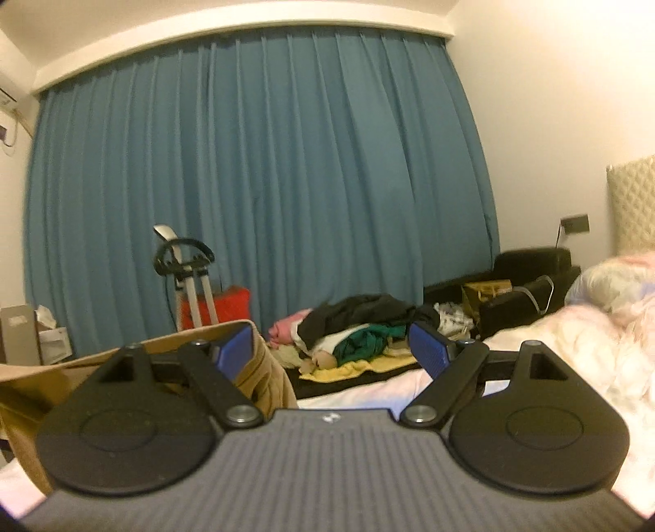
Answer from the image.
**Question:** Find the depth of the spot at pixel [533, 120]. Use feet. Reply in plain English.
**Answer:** Somewhere near 4ft.

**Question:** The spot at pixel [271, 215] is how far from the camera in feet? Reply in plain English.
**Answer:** 5ft.

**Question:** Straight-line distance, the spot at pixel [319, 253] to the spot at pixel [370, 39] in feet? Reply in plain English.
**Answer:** Around 5ft, point to point.

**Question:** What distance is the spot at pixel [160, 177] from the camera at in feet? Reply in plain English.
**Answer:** I'd estimate 5ft.

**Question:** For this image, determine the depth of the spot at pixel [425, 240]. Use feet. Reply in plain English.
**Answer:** About 5ft from the camera.

